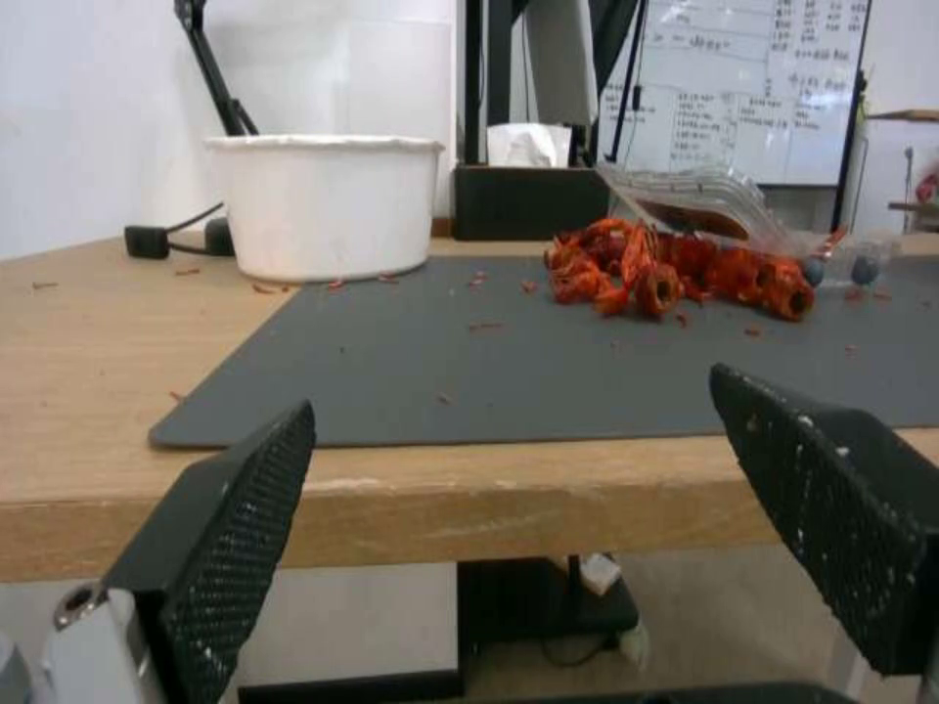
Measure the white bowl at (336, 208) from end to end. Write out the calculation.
Actual size ≈ 18.0 cm
Endpoints: (227, 208), (431, 208)
Size in the image = 431 - 227 = 204 px
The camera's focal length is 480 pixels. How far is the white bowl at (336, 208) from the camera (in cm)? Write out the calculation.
Depth = focal length × actual size / size in the image = 480 × 18.0 / 204 = 42.4 cm
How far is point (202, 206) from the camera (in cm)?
73.4
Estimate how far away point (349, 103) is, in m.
0.699
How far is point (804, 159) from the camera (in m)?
2.610
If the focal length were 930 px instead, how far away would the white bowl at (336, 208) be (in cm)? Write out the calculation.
Depth = focal length × actual size / size in the image = 930 × 18.0 / 204 = 82.1 cm
